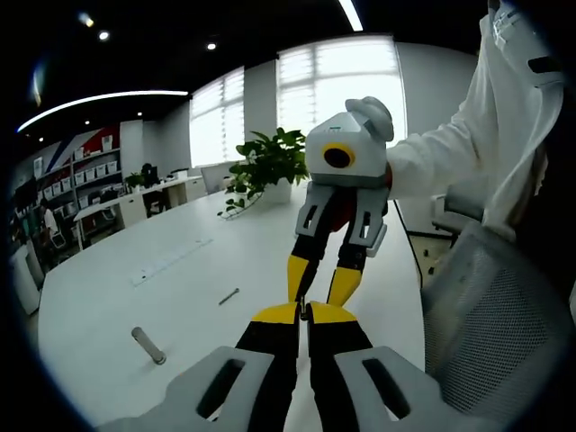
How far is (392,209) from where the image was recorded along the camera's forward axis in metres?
0.765

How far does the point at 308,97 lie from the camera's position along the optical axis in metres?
2.206

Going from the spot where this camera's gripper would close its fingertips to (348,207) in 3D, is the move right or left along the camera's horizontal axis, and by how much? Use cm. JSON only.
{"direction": "right", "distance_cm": 4.9}

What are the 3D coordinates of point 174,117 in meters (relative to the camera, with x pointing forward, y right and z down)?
(3.557, -3.218, -2.611)

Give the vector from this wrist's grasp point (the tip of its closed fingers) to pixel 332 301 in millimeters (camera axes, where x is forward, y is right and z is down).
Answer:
(28, 23, 9)

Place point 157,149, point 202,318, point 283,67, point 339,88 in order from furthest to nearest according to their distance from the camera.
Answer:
point 157,149 → point 283,67 → point 339,88 → point 202,318

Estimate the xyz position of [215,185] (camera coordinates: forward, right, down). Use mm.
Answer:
(1572, -757, -301)

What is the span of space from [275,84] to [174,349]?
3038 mm

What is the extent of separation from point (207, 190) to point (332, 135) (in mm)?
1618

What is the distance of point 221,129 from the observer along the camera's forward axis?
3.052m

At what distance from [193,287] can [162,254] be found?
23.0 cm

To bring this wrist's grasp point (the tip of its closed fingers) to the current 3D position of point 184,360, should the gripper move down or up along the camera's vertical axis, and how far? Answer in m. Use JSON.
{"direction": "down", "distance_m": 0.140}

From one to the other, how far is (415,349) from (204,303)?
354mm

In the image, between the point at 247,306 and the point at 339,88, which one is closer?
the point at 247,306

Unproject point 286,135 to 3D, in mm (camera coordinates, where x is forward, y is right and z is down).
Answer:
(783, -58, -371)

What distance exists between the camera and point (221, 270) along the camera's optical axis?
39.5 cm

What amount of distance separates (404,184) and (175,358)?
394 millimetres

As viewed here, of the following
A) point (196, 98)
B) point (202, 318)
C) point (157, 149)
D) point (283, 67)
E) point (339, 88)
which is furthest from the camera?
point (157, 149)

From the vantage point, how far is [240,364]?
0.050 m

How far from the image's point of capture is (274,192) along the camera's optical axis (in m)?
0.840

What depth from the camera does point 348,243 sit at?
0.525 ft

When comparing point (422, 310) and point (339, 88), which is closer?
point (422, 310)

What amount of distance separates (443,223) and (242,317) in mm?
1583

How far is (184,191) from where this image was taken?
2766 millimetres

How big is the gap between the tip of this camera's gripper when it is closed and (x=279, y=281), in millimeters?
260

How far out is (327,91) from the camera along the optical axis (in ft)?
6.807

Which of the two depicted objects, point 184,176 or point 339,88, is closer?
point 339,88
